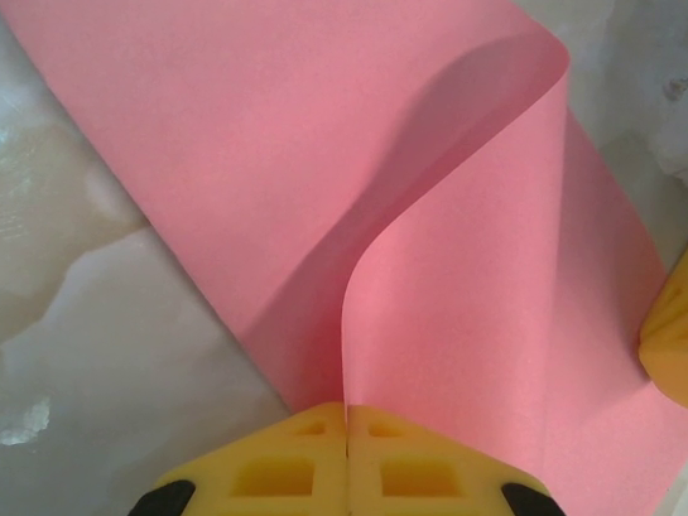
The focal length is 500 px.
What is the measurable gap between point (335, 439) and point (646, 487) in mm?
91

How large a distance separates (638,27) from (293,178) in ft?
0.350

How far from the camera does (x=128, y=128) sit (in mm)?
88

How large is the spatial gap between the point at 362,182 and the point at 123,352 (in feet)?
0.180

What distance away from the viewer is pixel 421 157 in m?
0.107

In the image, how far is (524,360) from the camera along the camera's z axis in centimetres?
10.9

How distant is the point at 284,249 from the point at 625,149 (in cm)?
9.4

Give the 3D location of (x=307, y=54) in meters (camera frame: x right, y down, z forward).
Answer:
(-0.007, -0.041, 0.099)

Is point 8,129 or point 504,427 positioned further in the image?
point 504,427

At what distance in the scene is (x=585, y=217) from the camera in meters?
0.120

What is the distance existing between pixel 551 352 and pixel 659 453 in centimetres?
4.1

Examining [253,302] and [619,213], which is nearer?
[253,302]

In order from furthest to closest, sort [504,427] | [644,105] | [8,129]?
[644,105]
[504,427]
[8,129]

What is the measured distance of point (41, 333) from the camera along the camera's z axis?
0.269 ft

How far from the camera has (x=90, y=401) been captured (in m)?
0.084

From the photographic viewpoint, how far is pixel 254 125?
0.095 metres

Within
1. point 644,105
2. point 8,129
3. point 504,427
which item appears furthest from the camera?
point 644,105

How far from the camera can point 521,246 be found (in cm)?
11.1

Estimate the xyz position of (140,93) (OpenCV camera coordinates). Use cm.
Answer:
(-3.7, -3.0, 8.8)

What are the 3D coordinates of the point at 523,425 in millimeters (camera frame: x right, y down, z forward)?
(39, 37, 109)

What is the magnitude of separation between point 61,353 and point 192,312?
0.073 ft

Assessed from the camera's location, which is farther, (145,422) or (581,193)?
(581,193)

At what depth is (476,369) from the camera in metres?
0.106
